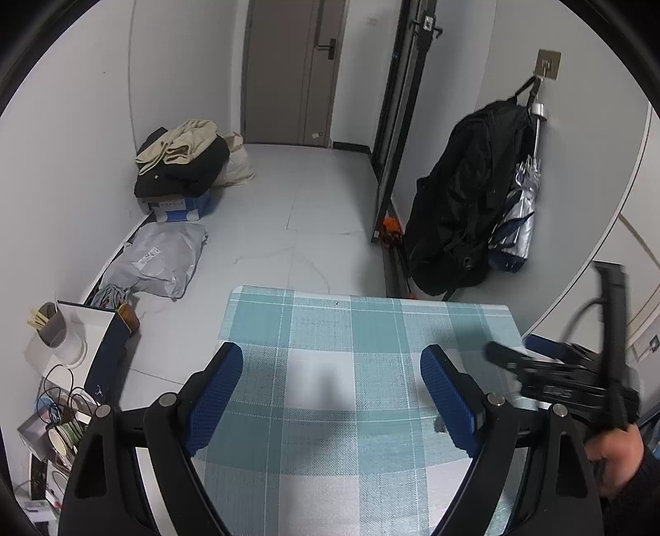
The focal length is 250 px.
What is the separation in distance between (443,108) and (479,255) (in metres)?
0.62

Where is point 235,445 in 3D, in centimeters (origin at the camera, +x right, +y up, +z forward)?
(-8.8, -15.4, 19.2)

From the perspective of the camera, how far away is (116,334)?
0.48 m

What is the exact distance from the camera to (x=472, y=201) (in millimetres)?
386

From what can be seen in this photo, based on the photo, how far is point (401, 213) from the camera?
1129 millimetres

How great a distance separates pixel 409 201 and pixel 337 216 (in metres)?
0.39

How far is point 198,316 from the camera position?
2.471ft

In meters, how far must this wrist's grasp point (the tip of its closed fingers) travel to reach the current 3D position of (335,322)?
0.18

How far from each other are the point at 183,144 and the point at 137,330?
717 mm

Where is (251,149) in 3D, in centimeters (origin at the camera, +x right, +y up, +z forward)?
(-67.8, 115.1, 192.8)

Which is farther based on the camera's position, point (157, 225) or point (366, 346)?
point (157, 225)

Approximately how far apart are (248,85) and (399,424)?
248.1cm

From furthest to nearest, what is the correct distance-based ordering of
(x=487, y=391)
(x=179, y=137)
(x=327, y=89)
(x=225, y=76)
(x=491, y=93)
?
(x=327, y=89) > (x=225, y=76) > (x=179, y=137) > (x=491, y=93) > (x=487, y=391)

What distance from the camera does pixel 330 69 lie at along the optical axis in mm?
1580

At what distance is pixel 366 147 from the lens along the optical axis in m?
2.11

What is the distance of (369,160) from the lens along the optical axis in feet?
6.67

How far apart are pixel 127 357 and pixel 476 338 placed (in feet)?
2.98

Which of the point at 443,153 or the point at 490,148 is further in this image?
the point at 443,153

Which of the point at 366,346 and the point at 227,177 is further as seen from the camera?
the point at 227,177

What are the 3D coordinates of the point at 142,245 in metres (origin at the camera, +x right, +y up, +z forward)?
(-0.714, 0.138, 0.773)

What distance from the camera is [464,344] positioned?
0.30 metres

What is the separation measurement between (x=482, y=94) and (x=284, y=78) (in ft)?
6.20

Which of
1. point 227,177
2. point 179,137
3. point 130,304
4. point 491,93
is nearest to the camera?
point 491,93

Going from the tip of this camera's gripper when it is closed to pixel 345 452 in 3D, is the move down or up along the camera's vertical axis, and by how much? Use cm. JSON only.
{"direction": "down", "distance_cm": 12.8}

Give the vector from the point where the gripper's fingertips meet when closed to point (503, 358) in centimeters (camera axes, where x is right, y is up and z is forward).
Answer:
(14.1, -2.7, 3.3)

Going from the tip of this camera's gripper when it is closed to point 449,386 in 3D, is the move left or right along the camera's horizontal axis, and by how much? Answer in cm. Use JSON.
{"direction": "right", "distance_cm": 4.4}

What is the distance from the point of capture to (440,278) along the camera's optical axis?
0.50m
